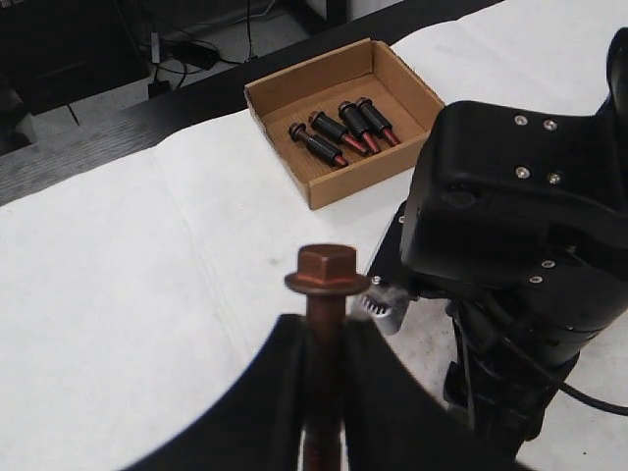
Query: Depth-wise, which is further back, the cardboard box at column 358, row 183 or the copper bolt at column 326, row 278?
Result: The cardboard box.
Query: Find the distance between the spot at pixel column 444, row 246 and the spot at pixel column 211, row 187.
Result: Approximately 12.8 in.
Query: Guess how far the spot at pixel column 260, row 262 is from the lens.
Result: Approximately 16.4 in.
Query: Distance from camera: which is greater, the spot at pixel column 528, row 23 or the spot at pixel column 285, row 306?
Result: The spot at pixel column 528, row 23.
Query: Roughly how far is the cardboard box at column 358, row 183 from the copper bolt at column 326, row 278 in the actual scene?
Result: Approximately 13.5 in.
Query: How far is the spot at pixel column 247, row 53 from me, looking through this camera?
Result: Approximately 69.5 in.
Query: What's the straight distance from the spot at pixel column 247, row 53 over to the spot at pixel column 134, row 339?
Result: Approximately 60.8 in.
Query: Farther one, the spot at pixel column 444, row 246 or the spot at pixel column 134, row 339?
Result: The spot at pixel column 134, row 339.
